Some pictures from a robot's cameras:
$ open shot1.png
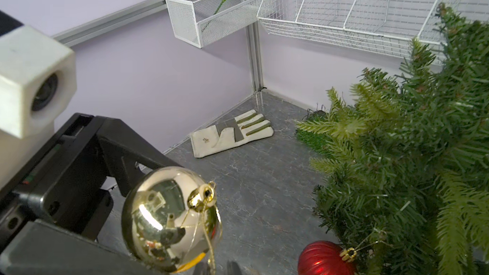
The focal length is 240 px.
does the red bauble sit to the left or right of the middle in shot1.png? Right.
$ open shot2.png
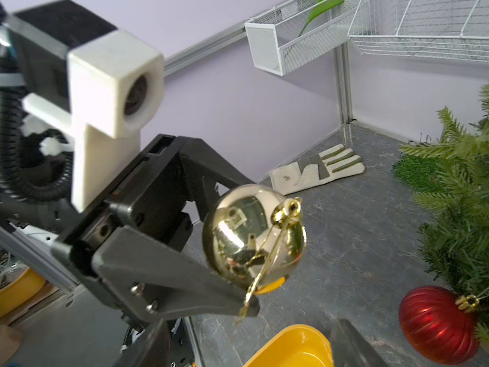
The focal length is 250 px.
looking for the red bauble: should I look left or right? Right.
